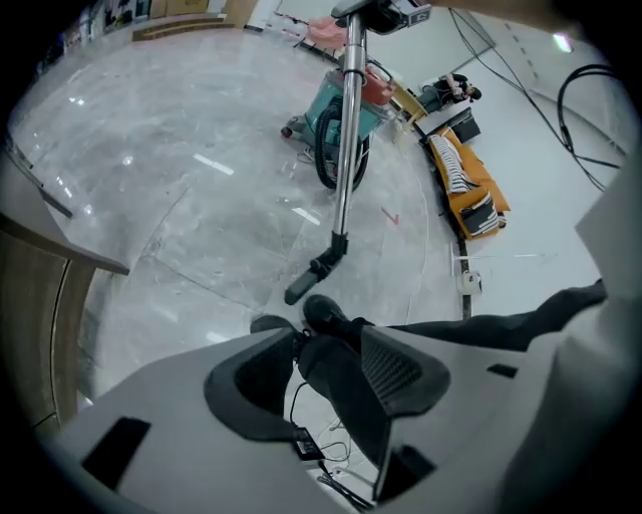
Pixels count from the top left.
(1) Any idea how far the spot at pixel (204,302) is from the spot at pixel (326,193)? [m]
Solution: About 0.595 meters, straight-line.
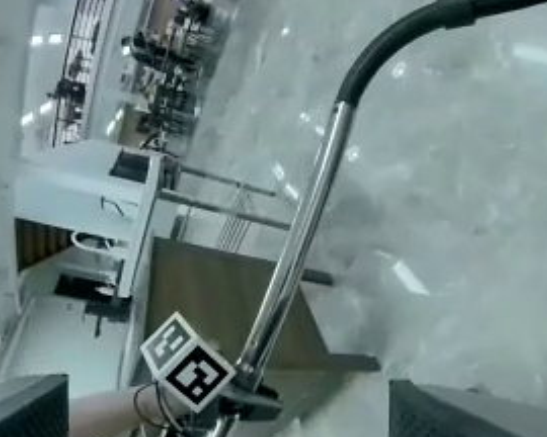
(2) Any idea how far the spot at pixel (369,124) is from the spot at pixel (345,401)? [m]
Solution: About 1.090 meters, straight-line.
